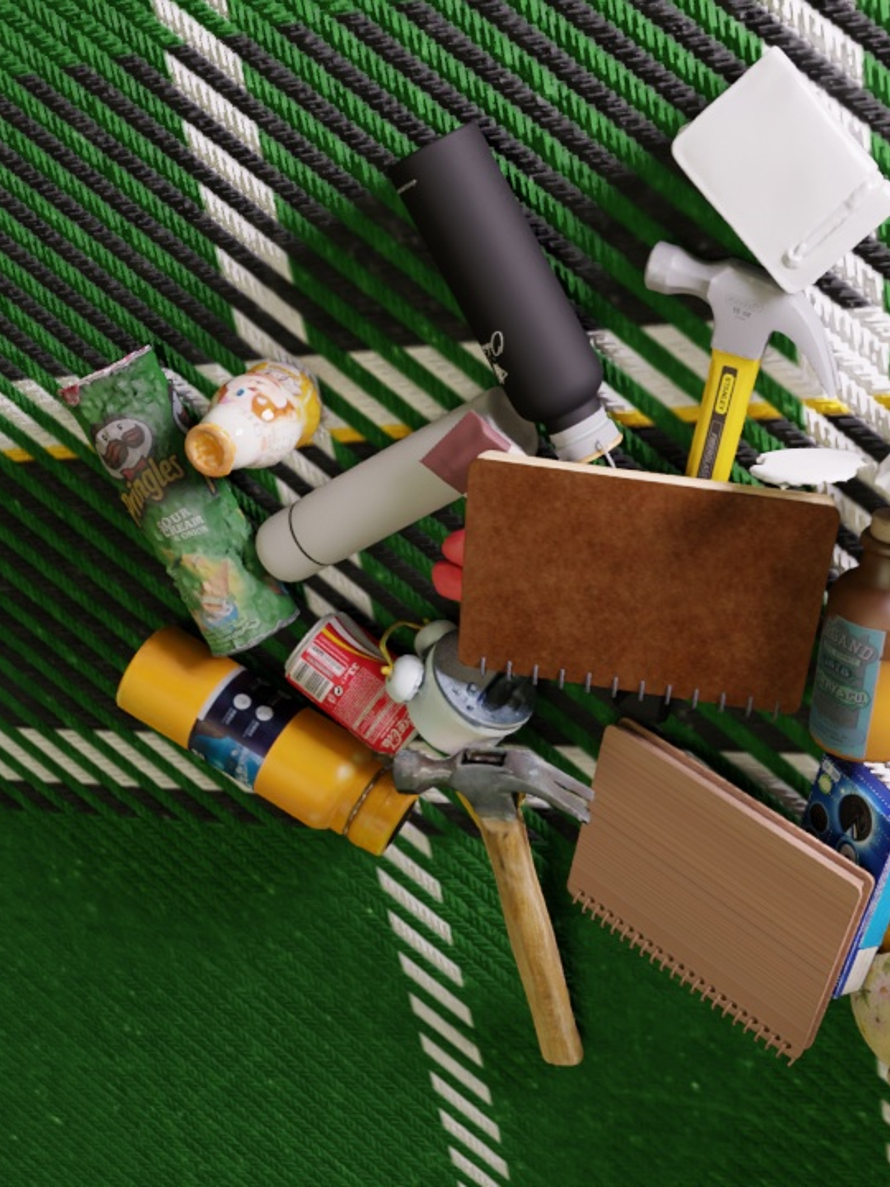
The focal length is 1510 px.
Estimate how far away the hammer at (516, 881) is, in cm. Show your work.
Edges: (408, 748), (579, 1064)
Real size parallel to the image plane: about 26.4 cm
Size in the image = sqrt((579 - 408)^2 + (1064 - 748)^2) = 359 px
Distance from the camera = focal length * real size / size in the image = 1510 * 26.4 / 359 = 111.0 cm
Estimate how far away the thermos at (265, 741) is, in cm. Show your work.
Edges: (132, 659), (402, 823)
Real size parallel to the image plane: about 24.1 cm
Size in the image = sqrt((402 - 132)^2 + (823 - 659)^2) = 316 px
Distance from the camera = focal length * real size / size in the image = 1510 * 24.1 / 316 = 115.2 cm
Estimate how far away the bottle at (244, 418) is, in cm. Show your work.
Edges: (189, 462), (315, 382)
Real size parallel to the image plane: about 9.9 cm
Size in the image = sqrt((315 - 189)^2 + (462 - 382)^2) = 149 px
Distance from the camera = focal length * real size / size in the image = 1510 * 9.9 / 149 = 100.3 cm
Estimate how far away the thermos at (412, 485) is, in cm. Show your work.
Edges: (262, 564), (520, 417)
Real size parallel to the image plane: about 20.1 cm
Size in the image = sqrt((520 - 262)^2 + (564 - 417)^2) = 297 px
Distance from the camera = focal length * real size / size in the image = 1510 * 20.1 / 297 = 102.2 cm
